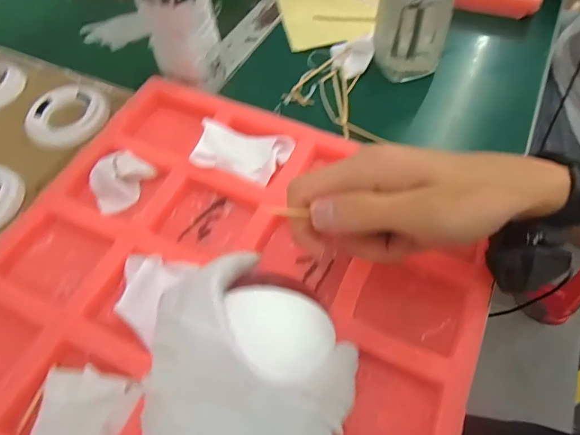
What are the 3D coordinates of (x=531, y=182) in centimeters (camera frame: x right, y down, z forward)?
(13.5, -2.0, 22.2)

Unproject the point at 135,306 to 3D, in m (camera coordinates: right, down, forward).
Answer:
(-0.097, 0.056, 0.269)

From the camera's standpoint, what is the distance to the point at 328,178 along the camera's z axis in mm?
216

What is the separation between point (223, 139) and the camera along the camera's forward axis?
0.35 metres

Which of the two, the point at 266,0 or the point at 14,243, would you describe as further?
the point at 266,0

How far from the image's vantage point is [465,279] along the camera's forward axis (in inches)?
10.83

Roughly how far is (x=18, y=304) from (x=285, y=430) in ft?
0.68

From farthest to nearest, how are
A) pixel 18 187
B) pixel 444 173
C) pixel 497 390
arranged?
pixel 497 390 > pixel 18 187 > pixel 444 173

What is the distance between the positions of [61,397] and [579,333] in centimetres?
113.1

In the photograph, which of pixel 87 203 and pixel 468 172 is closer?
pixel 468 172

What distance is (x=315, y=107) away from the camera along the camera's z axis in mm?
400

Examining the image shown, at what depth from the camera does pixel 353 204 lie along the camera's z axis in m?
0.21

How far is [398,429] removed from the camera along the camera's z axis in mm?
230

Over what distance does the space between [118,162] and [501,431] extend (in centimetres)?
45.1

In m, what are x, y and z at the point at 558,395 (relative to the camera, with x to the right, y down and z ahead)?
(0.621, 0.413, 0.913)

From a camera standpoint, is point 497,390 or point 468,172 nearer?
point 468,172

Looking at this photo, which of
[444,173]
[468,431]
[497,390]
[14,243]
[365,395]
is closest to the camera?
[444,173]

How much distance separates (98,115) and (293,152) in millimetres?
191

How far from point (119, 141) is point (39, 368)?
178 mm

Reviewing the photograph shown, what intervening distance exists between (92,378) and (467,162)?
25.2 centimetres

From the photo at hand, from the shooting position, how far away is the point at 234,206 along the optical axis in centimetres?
32.3

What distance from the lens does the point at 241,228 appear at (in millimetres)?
314

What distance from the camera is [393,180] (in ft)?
0.67
